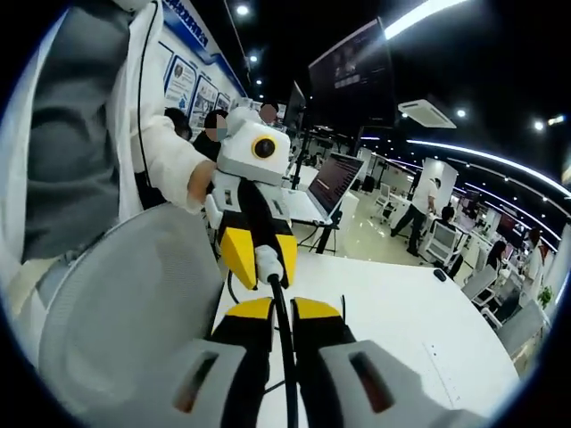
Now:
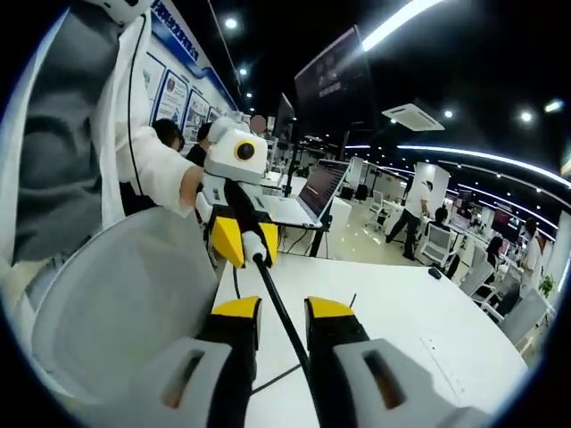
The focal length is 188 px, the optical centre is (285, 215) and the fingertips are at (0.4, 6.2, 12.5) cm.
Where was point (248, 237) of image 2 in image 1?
[263, 253]
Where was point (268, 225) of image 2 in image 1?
[287, 237]
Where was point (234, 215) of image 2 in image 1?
[247, 225]
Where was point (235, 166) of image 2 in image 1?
[252, 164]
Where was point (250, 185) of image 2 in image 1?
[268, 185]
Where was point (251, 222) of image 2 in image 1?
[267, 234]
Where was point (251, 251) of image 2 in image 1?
[265, 270]
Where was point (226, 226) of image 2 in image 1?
[236, 239]
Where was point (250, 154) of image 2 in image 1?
[270, 152]
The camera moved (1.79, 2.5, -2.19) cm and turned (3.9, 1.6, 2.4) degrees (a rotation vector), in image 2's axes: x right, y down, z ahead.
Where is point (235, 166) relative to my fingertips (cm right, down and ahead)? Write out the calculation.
Same point in image 1: (252, 164)
Lens distortion: too large to triangulate
Estimated depth ≈ 22.8 cm
Right of the camera ≈ -6.3 cm
Down from the camera ≈ -6.2 cm
From the fingertips = (right, down, depth) − fingertips = (-6.3, -6.2, 22.8) − (0.4, 6.2, 12.5) = (-6.7, -12.4, 10.3) cm
Between the fingers? no
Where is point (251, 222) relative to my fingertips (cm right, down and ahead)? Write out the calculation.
Same point in image 1: (267, 234)
Lens distortion: small
Corrected for the turn = (267, 234) rotated by (-3.9, -1.6, -2.4) degrees = (263, 248)
Parallax in y = 248 − 222 = 26 px
Pixels from centre = 248 − 215 = 33 px
Depth = (focal length × move down − pixels from centre × move ahead) ÷ parallax = (188 × 2.5 − 33 × (-2.19)) ÷ 26 = (470 − (-72.27)) ÷ 26 = 542.27 ÷ 26 = 20.9 cm
Right of the camera = (x − centre x) × depth ÷ focal length = (251 − 285) × 20.9 ÷ 188 = -3.8 cm
Down from the camera = (y − centre y) × depth ÷ focal length = (222 − 215) × 20.9 ÷ 188 = 0.8 cm
From the fingertips = (right, down, depth) − fingertips = (-3.8, 0.8, 20.9) − (0.4, 6.2, 12.5) = (-4.2, -5.4, 8.4) cm
Between the fingers? no
